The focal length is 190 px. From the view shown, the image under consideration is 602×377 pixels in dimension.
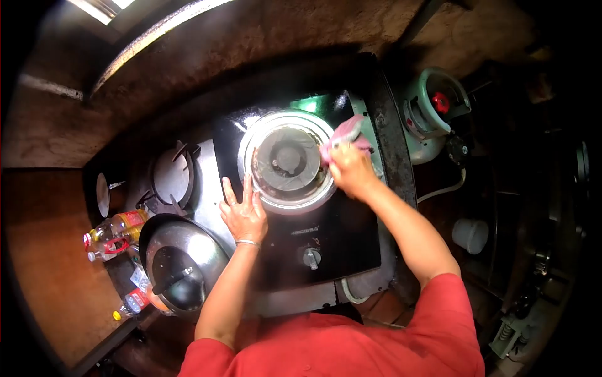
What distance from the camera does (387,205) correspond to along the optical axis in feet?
1.03

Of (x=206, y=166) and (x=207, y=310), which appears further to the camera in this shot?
(x=206, y=166)

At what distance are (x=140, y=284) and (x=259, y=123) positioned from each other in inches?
27.82

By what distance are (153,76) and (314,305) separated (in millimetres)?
728

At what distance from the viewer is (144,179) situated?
52.1 cm

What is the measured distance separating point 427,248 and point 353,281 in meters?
0.33

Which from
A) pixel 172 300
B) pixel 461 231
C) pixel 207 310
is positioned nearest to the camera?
pixel 207 310

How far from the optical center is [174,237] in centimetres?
41.9

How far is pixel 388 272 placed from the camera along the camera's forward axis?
0.51 metres

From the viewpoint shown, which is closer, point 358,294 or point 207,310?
point 207,310

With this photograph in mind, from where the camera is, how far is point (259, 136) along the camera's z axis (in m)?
0.42

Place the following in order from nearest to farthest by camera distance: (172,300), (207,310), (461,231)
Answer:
(207,310)
(172,300)
(461,231)

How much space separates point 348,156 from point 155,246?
0.54m

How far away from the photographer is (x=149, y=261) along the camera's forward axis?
414 millimetres

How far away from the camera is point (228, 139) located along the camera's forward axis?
0.42 metres

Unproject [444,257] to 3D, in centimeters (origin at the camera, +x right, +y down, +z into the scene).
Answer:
(25.5, 11.7, 23.7)

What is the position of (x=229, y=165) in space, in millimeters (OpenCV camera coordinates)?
(-148, -51, 426)

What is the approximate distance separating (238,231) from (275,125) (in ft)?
0.81

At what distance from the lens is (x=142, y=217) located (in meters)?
0.50

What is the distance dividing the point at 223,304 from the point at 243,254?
115 millimetres

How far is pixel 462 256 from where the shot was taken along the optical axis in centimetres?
107.6

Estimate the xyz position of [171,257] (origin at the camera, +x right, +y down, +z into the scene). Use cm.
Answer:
(-31.9, 18.1, 40.7)

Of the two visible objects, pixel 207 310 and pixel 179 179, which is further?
pixel 179 179
